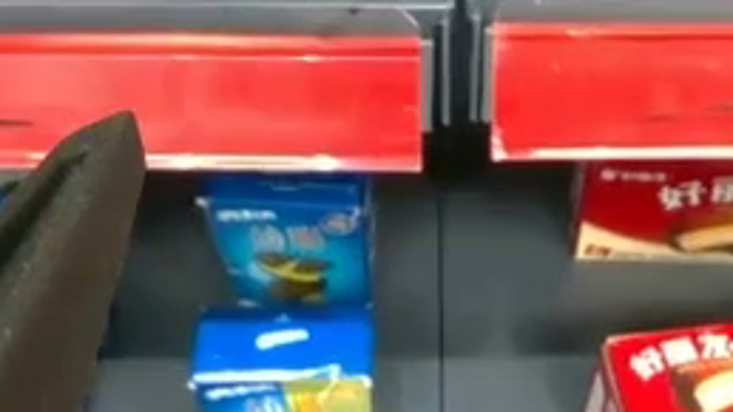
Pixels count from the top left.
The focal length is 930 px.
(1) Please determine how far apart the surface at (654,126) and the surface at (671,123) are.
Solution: 5 millimetres
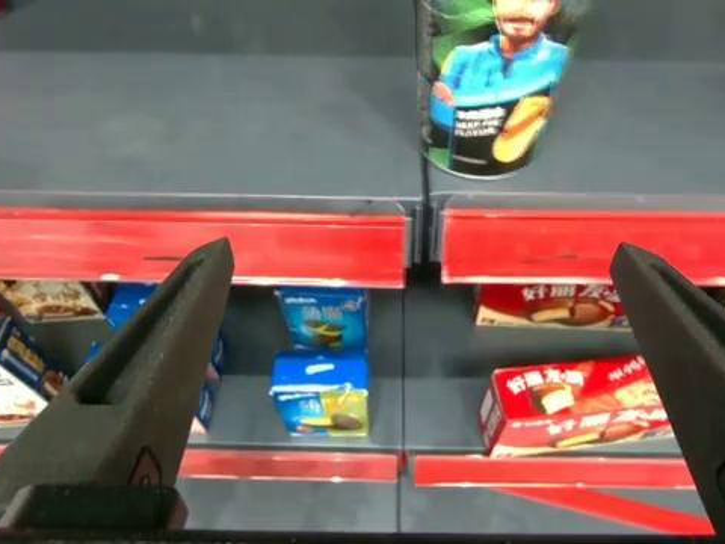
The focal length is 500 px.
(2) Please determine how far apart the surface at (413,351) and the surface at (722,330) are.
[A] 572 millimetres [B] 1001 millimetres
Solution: A
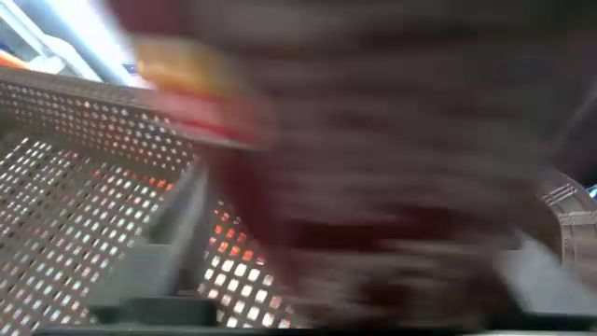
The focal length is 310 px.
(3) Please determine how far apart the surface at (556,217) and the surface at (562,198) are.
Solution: 9 millimetres
